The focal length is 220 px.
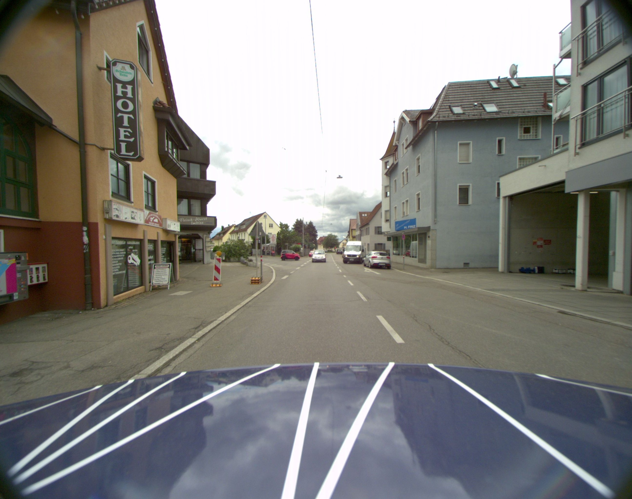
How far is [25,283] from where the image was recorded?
501 centimetres

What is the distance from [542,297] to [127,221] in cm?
1394

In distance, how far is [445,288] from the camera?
9696 millimetres

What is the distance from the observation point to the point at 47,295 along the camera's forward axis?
18.1 feet

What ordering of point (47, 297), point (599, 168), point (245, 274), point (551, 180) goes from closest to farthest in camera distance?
point (47, 297) < point (599, 168) < point (551, 180) < point (245, 274)

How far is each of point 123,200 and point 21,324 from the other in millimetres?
3981

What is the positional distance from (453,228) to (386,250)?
24.4 meters

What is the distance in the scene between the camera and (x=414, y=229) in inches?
682

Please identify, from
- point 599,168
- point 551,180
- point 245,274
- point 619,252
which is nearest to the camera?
point 599,168

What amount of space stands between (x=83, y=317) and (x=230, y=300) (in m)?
3.51

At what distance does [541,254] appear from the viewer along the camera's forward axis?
13.1 m

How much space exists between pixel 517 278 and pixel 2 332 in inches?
720

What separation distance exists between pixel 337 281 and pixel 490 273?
1075 cm

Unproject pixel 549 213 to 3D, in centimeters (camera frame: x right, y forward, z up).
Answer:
(1356, 1295, 227)

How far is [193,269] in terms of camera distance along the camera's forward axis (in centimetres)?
1599

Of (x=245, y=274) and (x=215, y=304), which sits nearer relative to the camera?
(x=215, y=304)

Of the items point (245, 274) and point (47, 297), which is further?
point (245, 274)

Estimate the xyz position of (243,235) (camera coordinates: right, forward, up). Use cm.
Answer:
(-2250, 6770, 510)

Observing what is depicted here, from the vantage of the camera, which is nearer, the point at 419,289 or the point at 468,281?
the point at 419,289

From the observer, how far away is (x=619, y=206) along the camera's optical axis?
7.94 metres

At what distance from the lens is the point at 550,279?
11481 mm

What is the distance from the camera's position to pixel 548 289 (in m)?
8.93

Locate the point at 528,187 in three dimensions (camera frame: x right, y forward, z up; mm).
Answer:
(10911, 11462, 3358)
